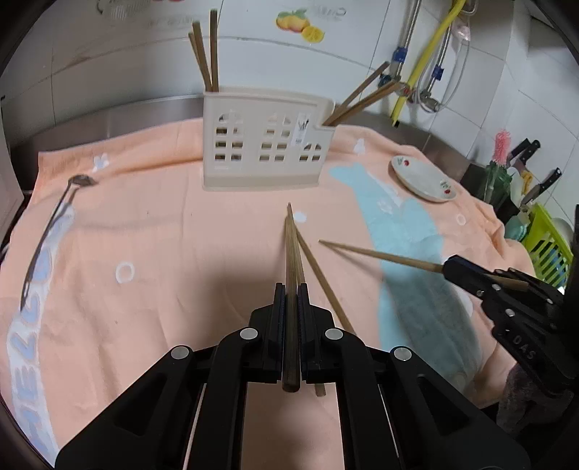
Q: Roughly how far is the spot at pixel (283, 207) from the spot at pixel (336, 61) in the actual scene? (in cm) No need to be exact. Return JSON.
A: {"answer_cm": 33}
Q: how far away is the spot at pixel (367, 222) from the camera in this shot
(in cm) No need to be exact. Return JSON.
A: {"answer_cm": 33}
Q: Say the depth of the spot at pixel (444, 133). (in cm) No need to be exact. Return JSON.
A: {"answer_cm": 52}
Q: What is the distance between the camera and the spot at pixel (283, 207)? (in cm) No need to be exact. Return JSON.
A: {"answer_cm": 31}
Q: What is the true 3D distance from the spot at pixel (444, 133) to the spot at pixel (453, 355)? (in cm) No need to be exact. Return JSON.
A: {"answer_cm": 64}
